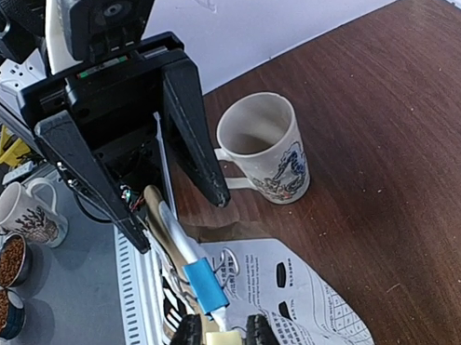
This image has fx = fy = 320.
<question>What's the minimum gripper opening that fits around the blue clip at pixel <199, 272> in centimeters? Leave out the unit.</question>
<answer>1</answer>
